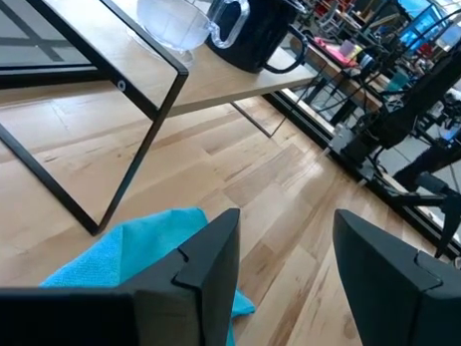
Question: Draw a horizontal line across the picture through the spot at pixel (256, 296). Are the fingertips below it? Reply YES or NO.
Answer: NO

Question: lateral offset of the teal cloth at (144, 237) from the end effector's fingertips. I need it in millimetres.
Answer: 120 to the left

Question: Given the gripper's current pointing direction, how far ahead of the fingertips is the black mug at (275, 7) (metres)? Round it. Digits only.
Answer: 0.28

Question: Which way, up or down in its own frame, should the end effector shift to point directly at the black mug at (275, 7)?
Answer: up

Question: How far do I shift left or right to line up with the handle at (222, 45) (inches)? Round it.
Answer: 2 to the left

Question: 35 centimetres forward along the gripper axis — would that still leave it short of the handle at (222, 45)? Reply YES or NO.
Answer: NO

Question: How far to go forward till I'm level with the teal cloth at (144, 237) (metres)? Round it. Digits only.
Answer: 0.16

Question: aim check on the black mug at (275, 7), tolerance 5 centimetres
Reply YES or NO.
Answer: NO

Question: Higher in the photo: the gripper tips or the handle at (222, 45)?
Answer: the handle at (222, 45)

